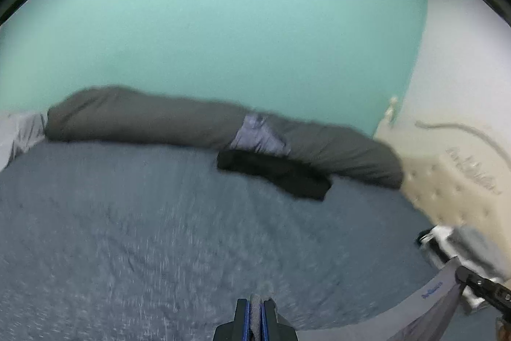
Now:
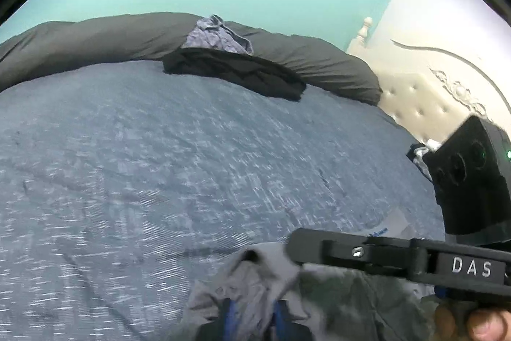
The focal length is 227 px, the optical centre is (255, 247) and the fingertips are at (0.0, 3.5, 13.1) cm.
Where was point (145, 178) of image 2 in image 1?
[209, 278]
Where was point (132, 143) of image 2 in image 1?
[199, 248]
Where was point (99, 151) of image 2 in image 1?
[178, 251]
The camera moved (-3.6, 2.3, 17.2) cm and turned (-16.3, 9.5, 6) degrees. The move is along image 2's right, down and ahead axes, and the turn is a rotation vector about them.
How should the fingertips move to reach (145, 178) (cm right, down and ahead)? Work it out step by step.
Same point in image 1: (209, 278)
Lens distortion: too large to triangulate
Estimated depth ≈ 18.7 cm
Right of the camera ≈ -10.2 cm
Down from the camera ≈ -6.4 cm
Offset = (right, down, depth) - fingertips = (-10.2, -6.4, 18.7) - (0.0, 3.5, 13.1) = (-10.2, -9.9, 5.6) cm
Is that point where the fingertips would close? no
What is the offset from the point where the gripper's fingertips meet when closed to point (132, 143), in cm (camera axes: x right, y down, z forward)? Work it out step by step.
Same point in image 1: (199, 248)
Lens distortion: too large to triangulate
Estimated depth ≈ 21.1 cm
Right of the camera ≈ -14.1 cm
Down from the camera ≈ -11.9 cm
Offset = (right, down, depth) - fingertips = (-14.1, -11.9, 21.1) - (0.0, 3.5, 13.1) = (-14.1, -15.4, 8.0) cm
Is that point where the fingertips would close? no
